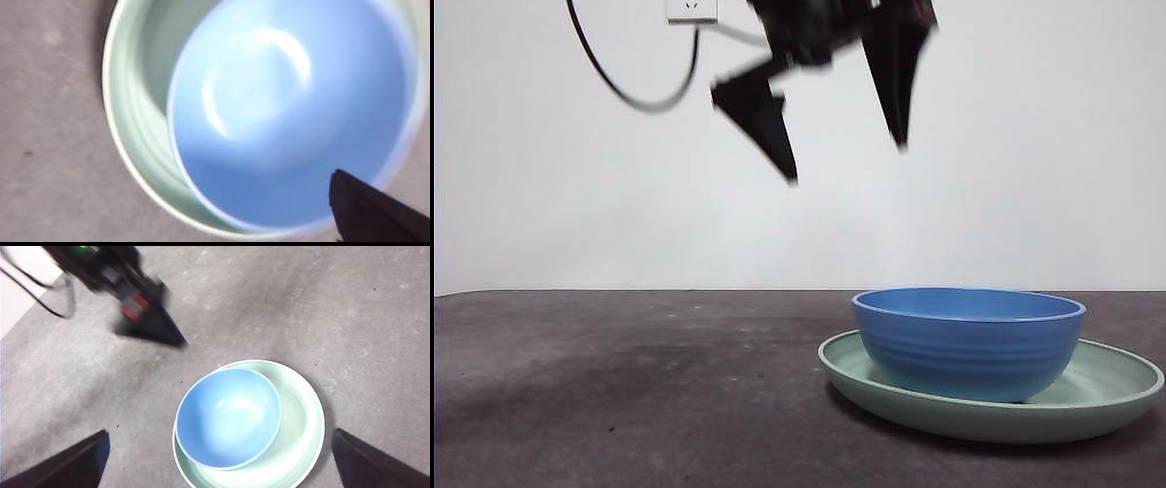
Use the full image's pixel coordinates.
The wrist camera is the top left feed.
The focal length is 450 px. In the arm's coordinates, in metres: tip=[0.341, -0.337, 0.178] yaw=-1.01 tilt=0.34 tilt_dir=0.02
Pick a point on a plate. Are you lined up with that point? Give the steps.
Plate: pixel (167, 6)
Spot straight below the gripper: (123, 111)
Error right in the image ≈ 0.028 m
Error up in the image ≈ 0.060 m
Image right, in the arm's axes = (cos(yaw), sin(yaw)) = (cos(-1.01), sin(-1.01)) = (0.532, -0.847)
Image up, in the arm's axes = (-sin(yaw), cos(yaw)) = (0.847, 0.532)
Move = error right * image right + error up * image up = 0.028 * (0.532, -0.847) + 0.060 * (0.847, 0.532) = (0.066, 0.008) m
Target = tip + move = (0.341, -0.337) + (0.066, 0.008) = (0.407, -0.329) m
Distance to move = sqrt(0.066^2 + 0.008^2) = 0.066 m
Lined up (within 0.02 m)? 0.066 >= 0.02, so no
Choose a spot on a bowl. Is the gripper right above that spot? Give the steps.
Bowl: pixel (287, 104)
Spot straight below the gripper: (123, 111)
Error right in the image ≈ 0.102 m
Error up in the image ≈ -0.001 m
Image right, in the arm's axes = (cos(yaw), sin(yaw)) = (cos(-1.01), sin(-1.01)) = (0.532, -0.847)
Image up, in the arm's axes = (-sin(yaw), cos(yaw)) = (0.847, 0.532)
Move = error right * image right + error up * image up = 0.102 * (0.532, -0.847) + (-0.001) * (0.847, 0.532) = (0.053, -0.087) m
Target = tip + move = (0.341, -0.337) + (0.053, -0.087) = (0.394, -0.424) m
Distance to move = sqrt(0.053^2 + (-0.087)^2) = 0.102 m
Lined up (within 0.02 m)? 0.102 >= 0.02, so no
